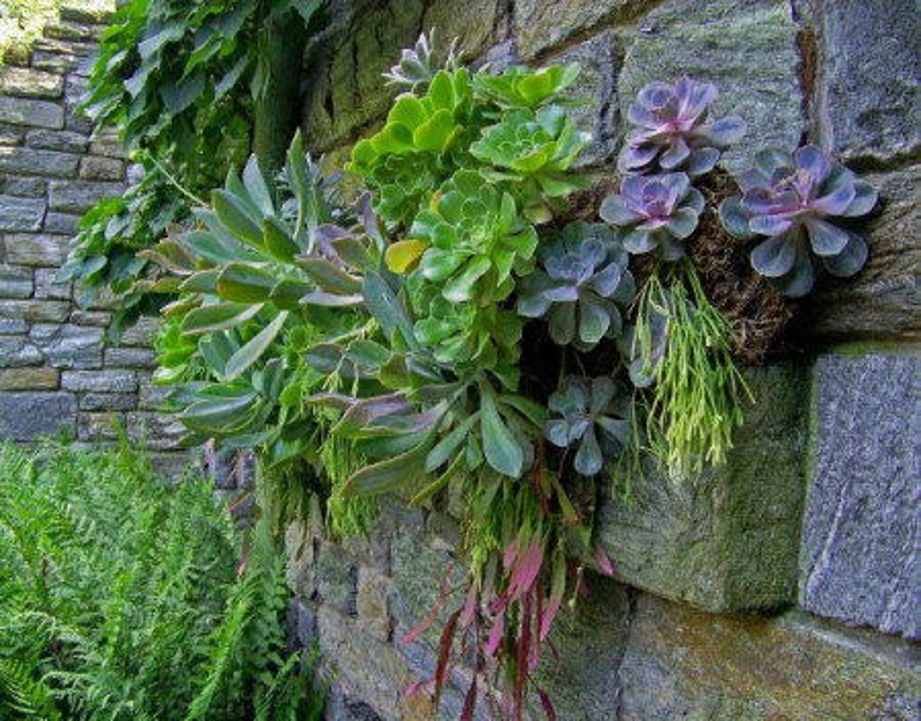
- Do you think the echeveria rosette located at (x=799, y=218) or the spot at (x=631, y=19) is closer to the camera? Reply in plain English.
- The echeveria rosette located at (x=799, y=218) is closest.
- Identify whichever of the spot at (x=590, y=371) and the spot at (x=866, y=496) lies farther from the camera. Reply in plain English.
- The farther one is the spot at (x=590, y=371).
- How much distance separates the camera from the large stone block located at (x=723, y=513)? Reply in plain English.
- It's 1.45 meters away.
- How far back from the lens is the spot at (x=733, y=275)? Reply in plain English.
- It's roughly 1.43 meters from the lens.
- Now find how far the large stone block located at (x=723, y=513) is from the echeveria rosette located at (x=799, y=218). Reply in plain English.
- 0.33 meters
